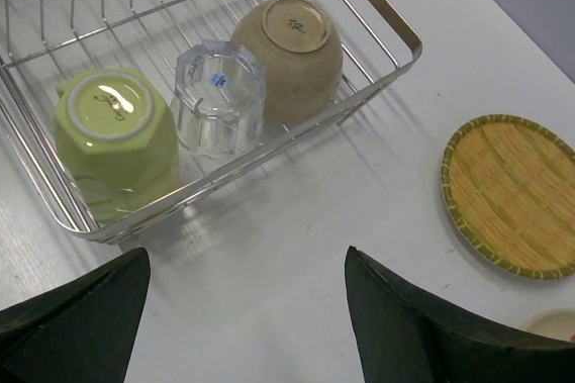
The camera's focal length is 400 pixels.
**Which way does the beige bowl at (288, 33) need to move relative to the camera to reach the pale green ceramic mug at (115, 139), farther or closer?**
closer

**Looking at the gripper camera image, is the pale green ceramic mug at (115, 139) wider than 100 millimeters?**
no

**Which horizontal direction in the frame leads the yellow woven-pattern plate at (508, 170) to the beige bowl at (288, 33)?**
left

